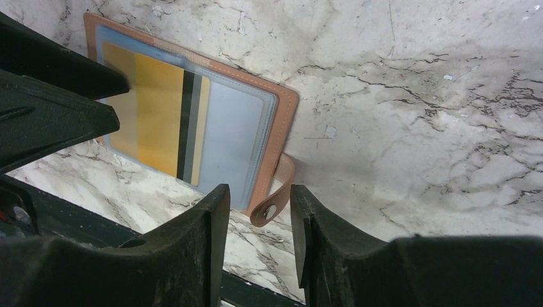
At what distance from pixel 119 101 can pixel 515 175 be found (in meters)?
0.251

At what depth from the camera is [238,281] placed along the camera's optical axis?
26.2cm

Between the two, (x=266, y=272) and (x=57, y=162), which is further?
(x=57, y=162)

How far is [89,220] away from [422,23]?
0.370 meters

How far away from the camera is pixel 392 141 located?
6.01 inches

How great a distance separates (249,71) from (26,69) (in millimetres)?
130

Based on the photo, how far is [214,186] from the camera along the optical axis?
0.215 m

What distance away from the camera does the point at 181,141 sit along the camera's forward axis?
20.5cm

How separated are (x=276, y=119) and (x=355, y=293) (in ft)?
0.430

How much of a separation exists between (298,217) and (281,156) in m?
0.074

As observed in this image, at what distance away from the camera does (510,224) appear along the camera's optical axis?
0.148 m

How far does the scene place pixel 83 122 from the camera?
0.140 metres

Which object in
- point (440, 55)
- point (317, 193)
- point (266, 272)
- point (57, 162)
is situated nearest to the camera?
point (440, 55)

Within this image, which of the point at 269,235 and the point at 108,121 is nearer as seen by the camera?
the point at 108,121

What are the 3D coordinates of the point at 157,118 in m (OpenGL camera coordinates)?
(-0.084, 0.027, -0.201)

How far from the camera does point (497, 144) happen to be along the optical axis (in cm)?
13.4

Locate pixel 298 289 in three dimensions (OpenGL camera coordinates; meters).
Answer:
(0.021, -0.114, -0.236)

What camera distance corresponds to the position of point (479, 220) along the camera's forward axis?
15.4 cm

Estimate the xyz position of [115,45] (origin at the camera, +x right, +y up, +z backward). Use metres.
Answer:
(-0.109, 0.076, -0.190)

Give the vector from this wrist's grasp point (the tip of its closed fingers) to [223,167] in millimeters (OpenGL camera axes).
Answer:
(-30, 10, -54)

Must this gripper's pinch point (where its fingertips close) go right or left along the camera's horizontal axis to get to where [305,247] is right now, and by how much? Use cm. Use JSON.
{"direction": "right", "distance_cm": 1.7}

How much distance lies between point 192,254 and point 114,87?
157 millimetres

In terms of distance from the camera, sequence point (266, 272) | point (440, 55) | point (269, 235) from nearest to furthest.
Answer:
point (440, 55) < point (269, 235) < point (266, 272)

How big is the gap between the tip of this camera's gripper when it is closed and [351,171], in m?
0.059

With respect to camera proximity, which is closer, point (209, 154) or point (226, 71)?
point (226, 71)

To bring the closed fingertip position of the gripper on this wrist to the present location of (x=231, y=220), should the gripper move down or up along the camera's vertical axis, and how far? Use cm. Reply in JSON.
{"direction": "down", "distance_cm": 3.6}

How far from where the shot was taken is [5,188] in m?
0.354
